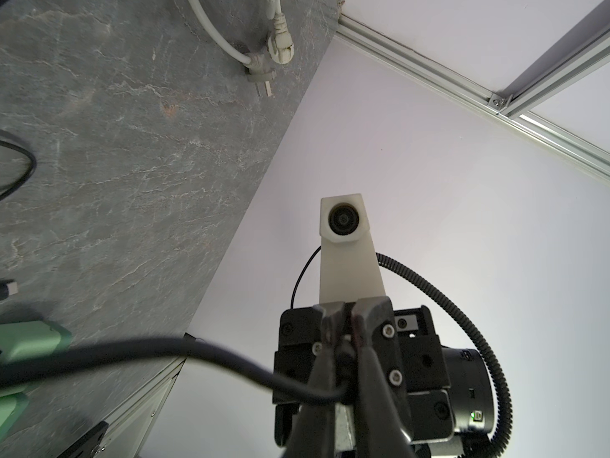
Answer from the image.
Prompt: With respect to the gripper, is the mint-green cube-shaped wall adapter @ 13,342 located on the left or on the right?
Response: left

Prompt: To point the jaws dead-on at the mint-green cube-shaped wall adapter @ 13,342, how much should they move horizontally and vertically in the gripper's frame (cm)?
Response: 21.8 left, then 7.4 down

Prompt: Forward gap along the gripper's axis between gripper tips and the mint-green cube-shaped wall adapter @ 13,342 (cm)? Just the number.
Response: 6.6

